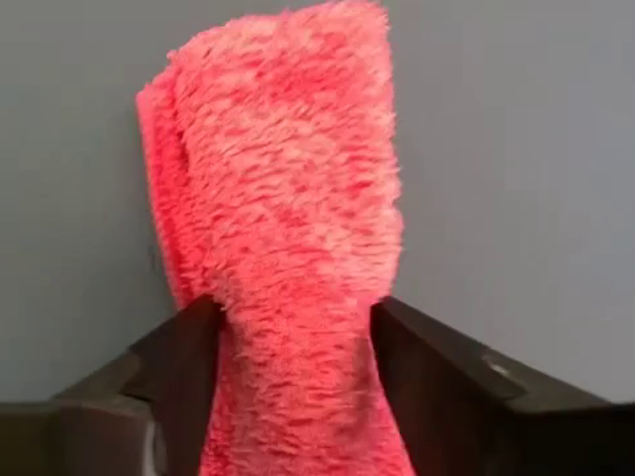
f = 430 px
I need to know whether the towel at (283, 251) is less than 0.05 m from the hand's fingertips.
Yep.

